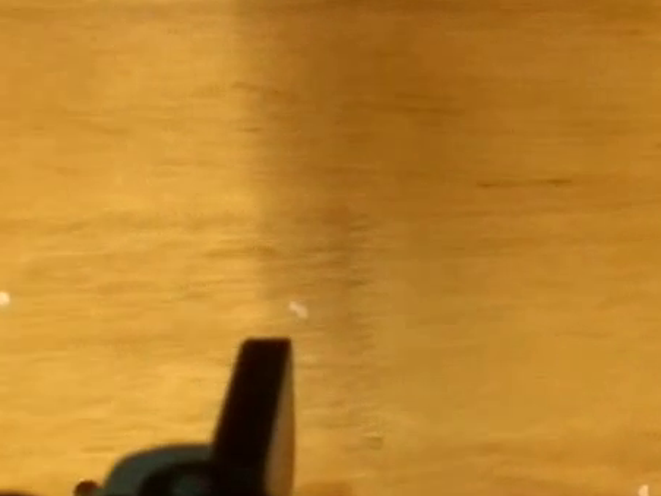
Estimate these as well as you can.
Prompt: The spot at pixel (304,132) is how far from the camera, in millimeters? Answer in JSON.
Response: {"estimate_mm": 301}

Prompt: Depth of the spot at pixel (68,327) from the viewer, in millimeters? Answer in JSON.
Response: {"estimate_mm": 314}

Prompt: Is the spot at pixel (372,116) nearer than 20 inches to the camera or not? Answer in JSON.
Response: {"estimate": true}

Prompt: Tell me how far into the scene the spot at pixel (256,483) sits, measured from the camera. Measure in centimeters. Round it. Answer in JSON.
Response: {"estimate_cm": 12}

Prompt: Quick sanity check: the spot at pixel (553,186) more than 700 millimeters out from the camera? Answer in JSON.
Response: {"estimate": false}

